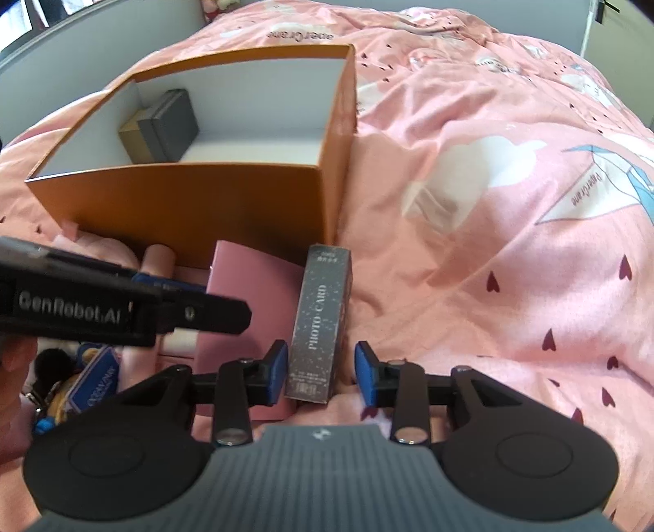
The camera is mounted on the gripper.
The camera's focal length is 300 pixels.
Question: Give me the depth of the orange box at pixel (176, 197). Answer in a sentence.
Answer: The camera is separated from the orange box at pixel (176, 197) by 17.4 cm.

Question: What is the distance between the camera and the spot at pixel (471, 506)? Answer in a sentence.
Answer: The image puts the spot at pixel (471, 506) at a depth of 3.3 cm.

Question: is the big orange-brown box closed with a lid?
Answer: no, it's open

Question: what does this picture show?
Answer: a black gripper reaches over a pink patterned bedspread where an open orange-brown box and a few small items are lying.

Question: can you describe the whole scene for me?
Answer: an open orange-brown box with a pale interior sits on a rumpled pink bedspread printed with hearts and clouds, and there's a small grey and tan block inside it. in front of it are a slim dark grey carton labelled photo card and a flat pink item, with a hand at the left. black gripper parts with blue tips fill the bottom of the view.

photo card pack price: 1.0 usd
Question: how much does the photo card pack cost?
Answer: 1.0 usd

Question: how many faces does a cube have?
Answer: six faces

